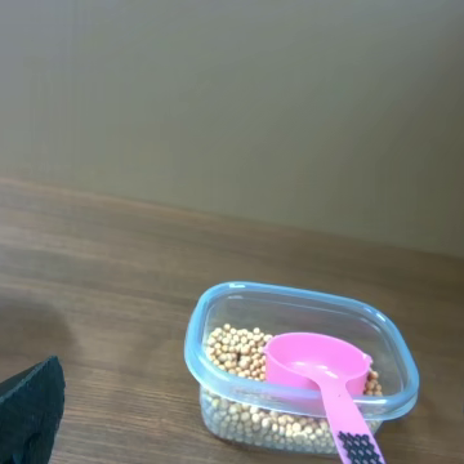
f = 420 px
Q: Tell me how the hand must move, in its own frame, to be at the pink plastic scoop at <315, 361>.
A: You'd move 4 cm to the right, 16 cm down and 18 cm forward.
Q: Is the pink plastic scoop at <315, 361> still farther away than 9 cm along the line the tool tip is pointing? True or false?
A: True
